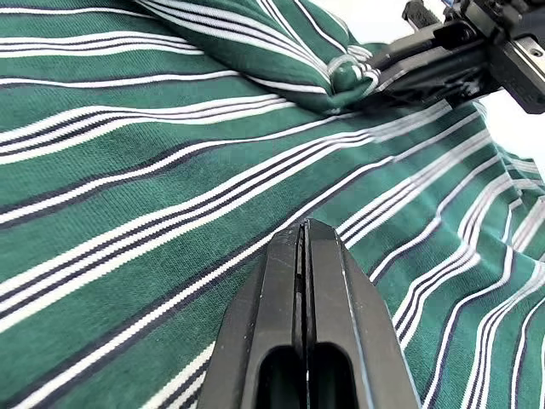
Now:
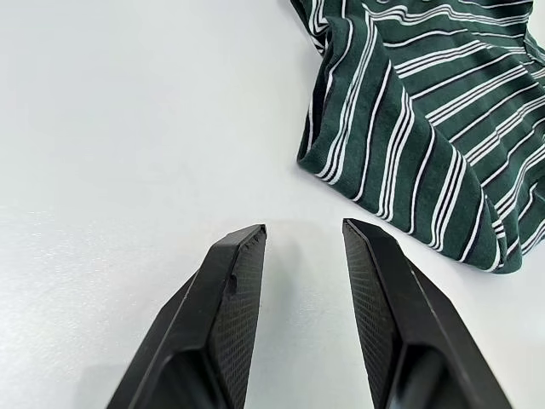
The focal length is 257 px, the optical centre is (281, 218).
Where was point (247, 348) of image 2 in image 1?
on the gripper
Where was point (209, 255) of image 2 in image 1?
on the gripper
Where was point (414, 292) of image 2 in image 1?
on the gripper
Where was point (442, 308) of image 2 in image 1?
on the gripper
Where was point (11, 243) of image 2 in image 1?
out of view
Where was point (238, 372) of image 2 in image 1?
on the gripper
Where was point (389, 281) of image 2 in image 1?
on the gripper
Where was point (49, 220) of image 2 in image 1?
out of view
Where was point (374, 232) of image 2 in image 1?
on the gripper
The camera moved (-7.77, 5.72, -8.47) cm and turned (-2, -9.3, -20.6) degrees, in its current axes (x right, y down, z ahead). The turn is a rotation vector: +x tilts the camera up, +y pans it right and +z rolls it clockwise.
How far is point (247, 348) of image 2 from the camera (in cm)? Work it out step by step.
In image 1: it moves with the camera, so can't triangulate
Depth by eye ≈ 7.6 cm
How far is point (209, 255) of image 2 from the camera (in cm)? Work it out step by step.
In image 1: it moves with the camera, so can't triangulate
Depth by eye ≈ 7.2 cm
